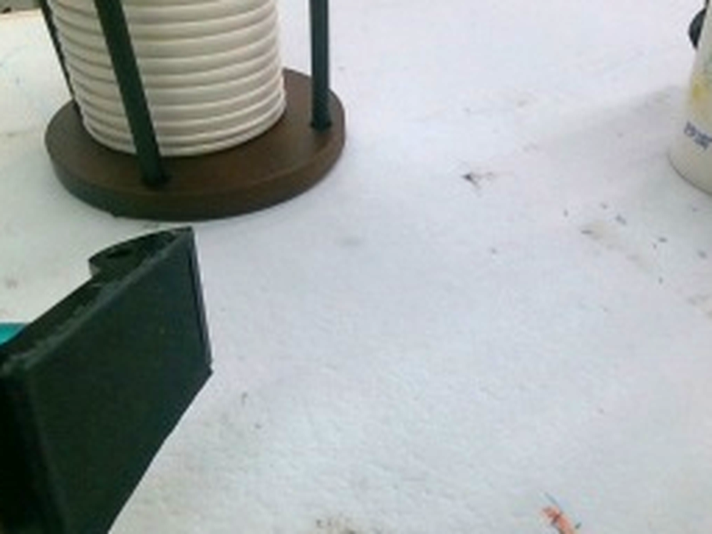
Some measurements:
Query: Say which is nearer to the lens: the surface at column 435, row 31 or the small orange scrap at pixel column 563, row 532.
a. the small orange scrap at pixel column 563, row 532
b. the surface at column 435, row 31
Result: a.
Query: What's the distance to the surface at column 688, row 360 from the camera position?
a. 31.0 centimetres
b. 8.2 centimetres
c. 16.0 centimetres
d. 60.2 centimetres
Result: c.
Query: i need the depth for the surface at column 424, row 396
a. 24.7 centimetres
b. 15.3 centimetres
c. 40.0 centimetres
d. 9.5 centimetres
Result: b.
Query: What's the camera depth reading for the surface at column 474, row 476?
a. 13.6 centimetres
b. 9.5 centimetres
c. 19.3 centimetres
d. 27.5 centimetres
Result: a.
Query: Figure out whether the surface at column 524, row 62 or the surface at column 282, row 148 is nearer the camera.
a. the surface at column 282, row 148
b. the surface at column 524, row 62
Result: a.
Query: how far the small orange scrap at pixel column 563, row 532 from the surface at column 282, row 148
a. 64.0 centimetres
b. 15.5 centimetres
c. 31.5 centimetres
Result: b.
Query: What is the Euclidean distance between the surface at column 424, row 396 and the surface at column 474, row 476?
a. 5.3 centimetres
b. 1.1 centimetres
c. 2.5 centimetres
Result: c.
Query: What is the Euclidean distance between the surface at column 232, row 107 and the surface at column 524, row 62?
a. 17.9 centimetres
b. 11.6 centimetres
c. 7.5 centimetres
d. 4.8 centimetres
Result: a.
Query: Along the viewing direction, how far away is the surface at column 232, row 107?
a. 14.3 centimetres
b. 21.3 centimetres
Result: b.
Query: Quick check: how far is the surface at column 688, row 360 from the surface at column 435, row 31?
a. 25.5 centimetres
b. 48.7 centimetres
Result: a.
